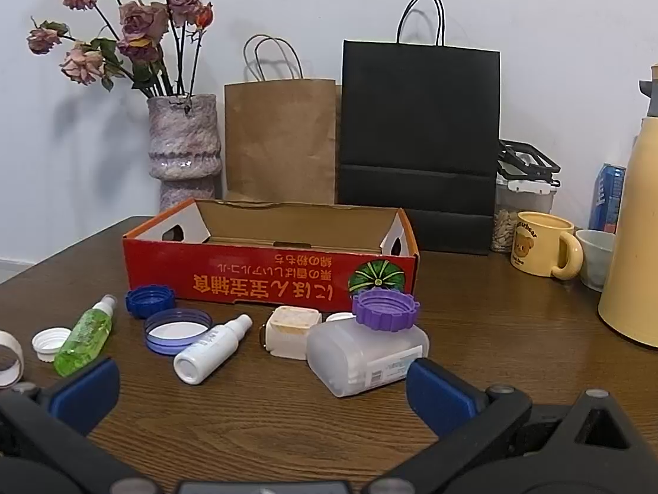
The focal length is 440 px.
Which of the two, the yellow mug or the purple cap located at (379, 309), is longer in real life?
The yellow mug.

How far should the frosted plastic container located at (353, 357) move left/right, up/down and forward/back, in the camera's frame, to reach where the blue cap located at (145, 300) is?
Left by 19.8 cm; up by 2.6 cm; forward by 15.9 cm.

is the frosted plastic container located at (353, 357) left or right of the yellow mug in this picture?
Left.

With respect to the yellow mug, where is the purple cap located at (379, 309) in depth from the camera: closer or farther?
Closer.

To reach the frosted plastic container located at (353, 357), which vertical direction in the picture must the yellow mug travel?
Down.

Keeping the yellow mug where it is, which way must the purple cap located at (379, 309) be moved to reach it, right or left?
Right.

